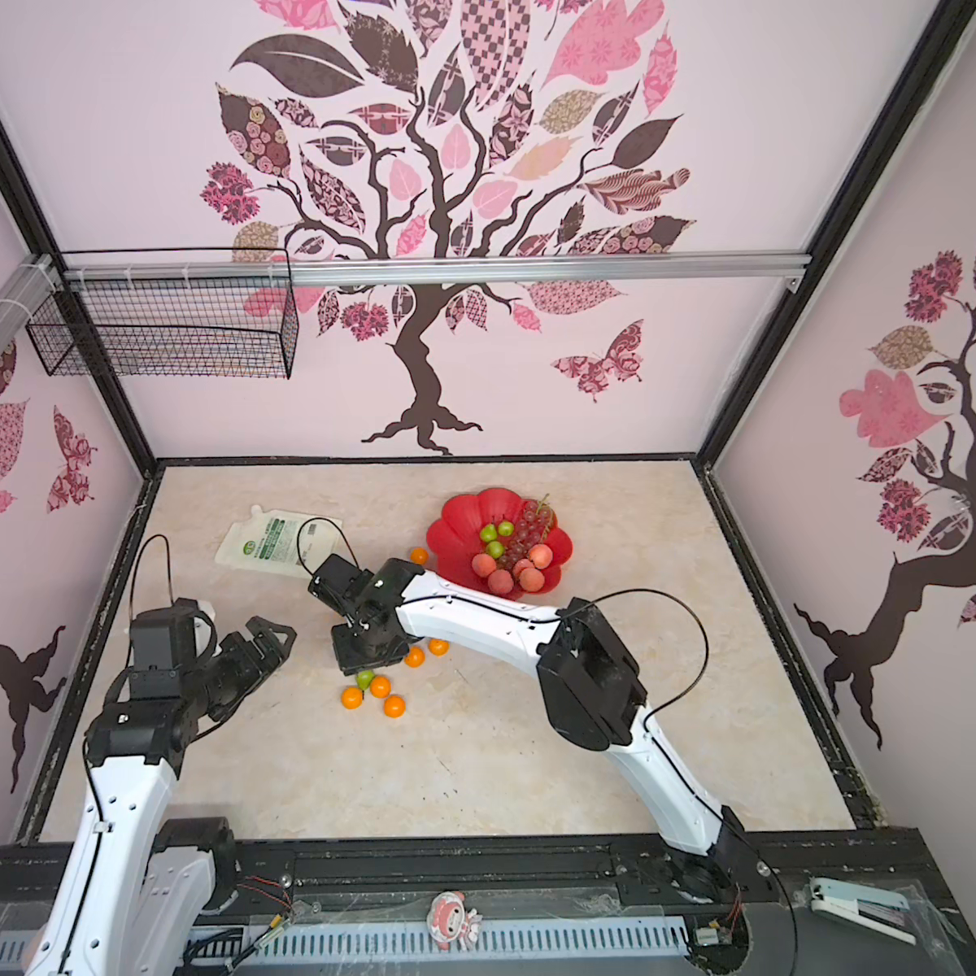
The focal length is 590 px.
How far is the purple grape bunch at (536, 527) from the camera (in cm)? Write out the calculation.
Physical size ~ 12.5 cm
Edges: (526, 559), (545, 495)
Size in the image = sqrt((545 - 526)**2 + (559 - 495)**2) = 67 px
Depth = focal length * physical size / size in the image = 590 * 12.5 / 67 = 110.1 cm
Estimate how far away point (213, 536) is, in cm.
111.1
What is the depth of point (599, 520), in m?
1.13
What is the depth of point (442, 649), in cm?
94.8
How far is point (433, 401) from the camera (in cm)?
117.9
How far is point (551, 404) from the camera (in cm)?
119.2
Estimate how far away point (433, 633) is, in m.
0.66
